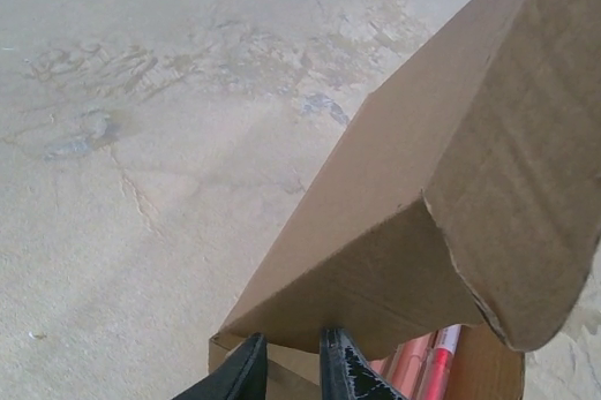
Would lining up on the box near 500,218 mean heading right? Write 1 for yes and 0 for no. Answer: 1
